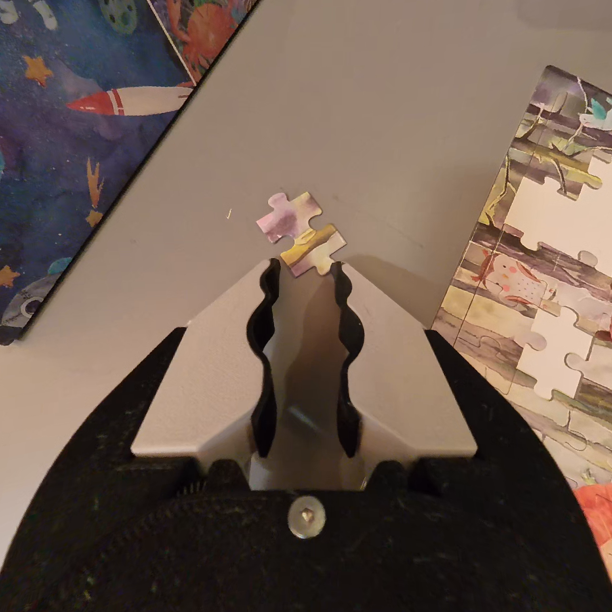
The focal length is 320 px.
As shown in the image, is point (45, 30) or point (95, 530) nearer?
point (95, 530)

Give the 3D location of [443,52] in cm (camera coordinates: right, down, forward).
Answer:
(8.2, -15.3, 18.7)

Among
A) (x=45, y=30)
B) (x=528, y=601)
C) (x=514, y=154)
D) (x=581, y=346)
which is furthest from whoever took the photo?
(x=514, y=154)

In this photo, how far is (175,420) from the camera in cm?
7.0

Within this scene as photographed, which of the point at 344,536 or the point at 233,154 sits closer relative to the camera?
the point at 344,536

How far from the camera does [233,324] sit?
0.318 ft

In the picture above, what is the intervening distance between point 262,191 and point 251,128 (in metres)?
0.037

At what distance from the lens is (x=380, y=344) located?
3.53 inches

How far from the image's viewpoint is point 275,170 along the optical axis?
6.45 inches

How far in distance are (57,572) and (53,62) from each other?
5.92 inches

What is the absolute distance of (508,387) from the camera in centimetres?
14.9

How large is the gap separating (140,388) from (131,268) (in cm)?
9.0

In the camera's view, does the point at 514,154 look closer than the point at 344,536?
No

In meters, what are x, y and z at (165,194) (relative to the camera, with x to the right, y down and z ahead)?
(-0.069, -0.055, 0.157)

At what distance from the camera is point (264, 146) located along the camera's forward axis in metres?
0.166

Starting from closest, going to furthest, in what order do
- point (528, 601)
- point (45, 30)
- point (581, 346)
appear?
1. point (528, 601)
2. point (45, 30)
3. point (581, 346)

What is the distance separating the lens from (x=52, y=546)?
0.052m

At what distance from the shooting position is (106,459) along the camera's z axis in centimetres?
6.3

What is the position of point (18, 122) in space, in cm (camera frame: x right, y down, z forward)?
(-9.9, -6.4, 11.1)

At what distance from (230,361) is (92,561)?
0.045 metres

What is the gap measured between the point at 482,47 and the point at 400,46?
52 mm

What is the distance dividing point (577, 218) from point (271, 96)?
0.180 meters

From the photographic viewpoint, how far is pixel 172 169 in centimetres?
16.0
